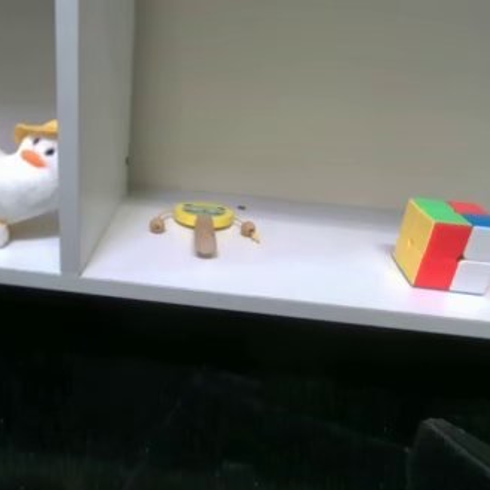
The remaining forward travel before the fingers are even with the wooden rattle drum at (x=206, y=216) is 30.4 cm.
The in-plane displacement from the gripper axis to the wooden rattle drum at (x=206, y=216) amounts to 1.6 cm right and 7.7 cm down.
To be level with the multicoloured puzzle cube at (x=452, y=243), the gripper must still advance 22.2 cm.
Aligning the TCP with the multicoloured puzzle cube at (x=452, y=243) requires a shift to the right.
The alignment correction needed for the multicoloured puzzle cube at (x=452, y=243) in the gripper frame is 17.6 cm right and 6.1 cm down.
